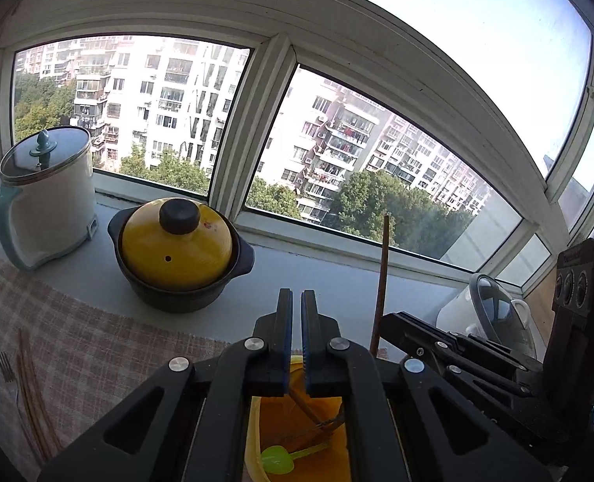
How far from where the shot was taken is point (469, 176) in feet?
1.456

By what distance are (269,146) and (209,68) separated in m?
0.168

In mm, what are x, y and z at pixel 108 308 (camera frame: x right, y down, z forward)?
(-244, 90, 234)

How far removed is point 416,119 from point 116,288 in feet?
1.718

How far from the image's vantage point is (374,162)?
0.417m

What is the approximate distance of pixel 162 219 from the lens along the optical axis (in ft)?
0.787

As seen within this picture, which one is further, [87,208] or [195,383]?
[87,208]

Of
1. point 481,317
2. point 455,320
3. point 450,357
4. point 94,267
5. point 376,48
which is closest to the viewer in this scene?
point 450,357

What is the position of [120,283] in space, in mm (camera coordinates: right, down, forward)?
(-246, 61, 267)

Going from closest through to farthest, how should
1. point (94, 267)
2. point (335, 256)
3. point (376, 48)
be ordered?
point (376, 48), point (94, 267), point (335, 256)

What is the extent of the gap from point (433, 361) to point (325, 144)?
36.7 centimetres

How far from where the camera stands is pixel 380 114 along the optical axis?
0.350 m

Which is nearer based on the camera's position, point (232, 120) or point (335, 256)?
point (232, 120)

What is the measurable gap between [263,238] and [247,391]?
0.398 m

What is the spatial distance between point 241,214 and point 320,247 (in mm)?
172

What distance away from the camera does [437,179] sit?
447 millimetres

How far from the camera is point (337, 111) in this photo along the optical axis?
0.346 m

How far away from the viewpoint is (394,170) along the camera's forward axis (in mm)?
431

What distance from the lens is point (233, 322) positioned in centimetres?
30.9

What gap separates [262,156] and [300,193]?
0.104m

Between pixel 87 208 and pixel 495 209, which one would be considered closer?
pixel 87 208

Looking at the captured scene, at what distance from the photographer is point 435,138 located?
36.5cm

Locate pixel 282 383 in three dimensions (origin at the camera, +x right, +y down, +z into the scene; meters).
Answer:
(-0.004, 0.044, 0.065)
